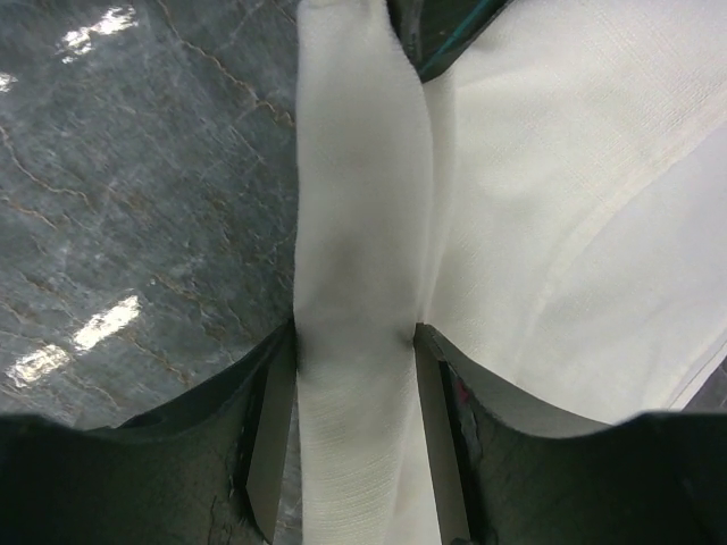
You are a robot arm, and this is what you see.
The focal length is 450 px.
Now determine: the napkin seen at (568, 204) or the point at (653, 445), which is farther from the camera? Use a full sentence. Looking at the napkin seen at (568, 204) and the point at (653, 445), the one further back is the napkin seen at (568, 204).
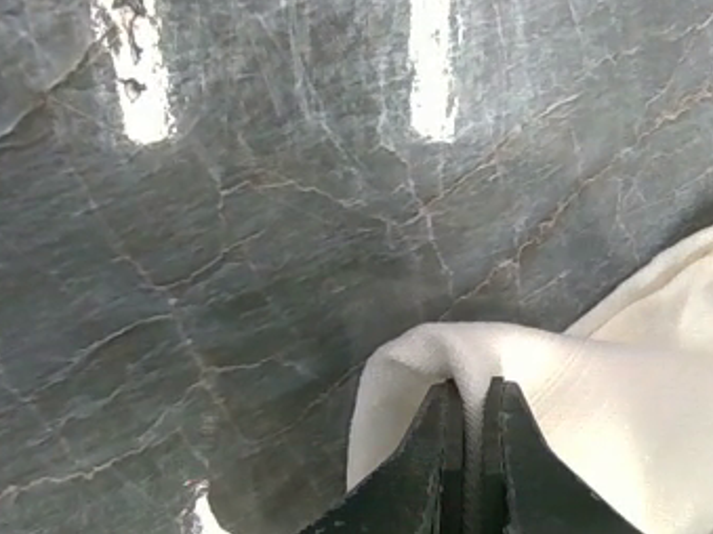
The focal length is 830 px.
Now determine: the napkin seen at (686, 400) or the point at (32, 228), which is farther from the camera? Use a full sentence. Looking at the napkin seen at (686, 400) and the point at (32, 228), the one further back is the napkin seen at (686, 400).
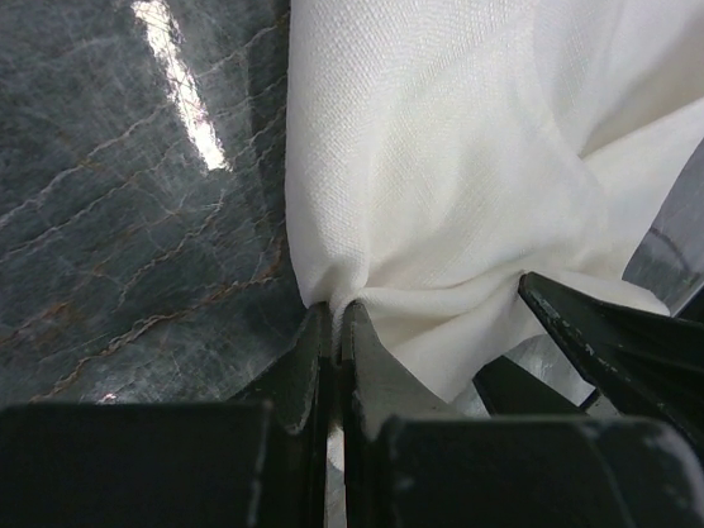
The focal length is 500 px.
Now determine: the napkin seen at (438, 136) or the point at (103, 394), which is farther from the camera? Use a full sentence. Looking at the napkin seen at (438, 136) and the point at (103, 394), the one further back is the napkin seen at (438, 136).
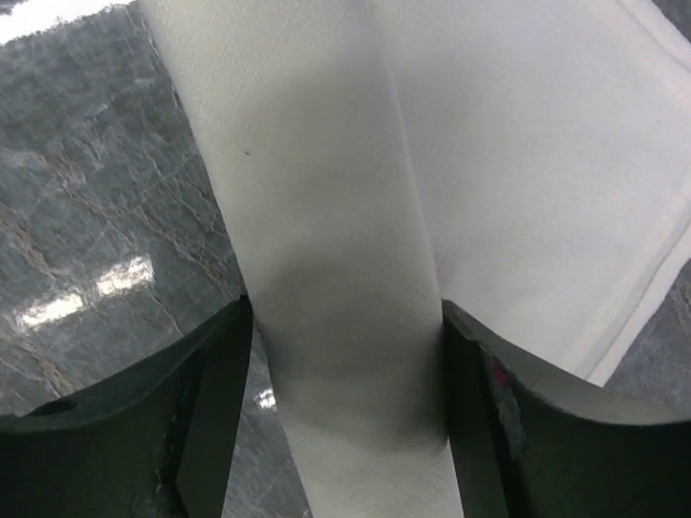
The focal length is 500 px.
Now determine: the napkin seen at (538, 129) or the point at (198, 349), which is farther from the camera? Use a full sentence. Looking at the napkin seen at (538, 129) and the point at (198, 349), the one further back is the napkin seen at (538, 129).
